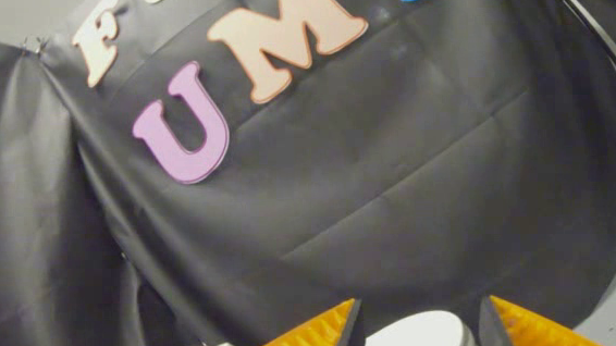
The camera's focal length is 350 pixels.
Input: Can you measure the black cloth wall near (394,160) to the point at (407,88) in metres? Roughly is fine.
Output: About 0.19 m
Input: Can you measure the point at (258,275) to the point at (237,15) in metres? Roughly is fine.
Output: About 0.79 m
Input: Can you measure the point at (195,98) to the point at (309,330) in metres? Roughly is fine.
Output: About 0.92 m
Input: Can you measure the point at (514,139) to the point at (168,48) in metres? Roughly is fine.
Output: About 1.03 m
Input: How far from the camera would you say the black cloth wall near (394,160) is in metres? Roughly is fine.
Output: About 0.75 m
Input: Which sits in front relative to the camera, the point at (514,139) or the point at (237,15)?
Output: The point at (514,139)
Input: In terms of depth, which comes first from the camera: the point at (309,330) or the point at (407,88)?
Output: The point at (309,330)
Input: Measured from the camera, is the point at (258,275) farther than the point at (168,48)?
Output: No
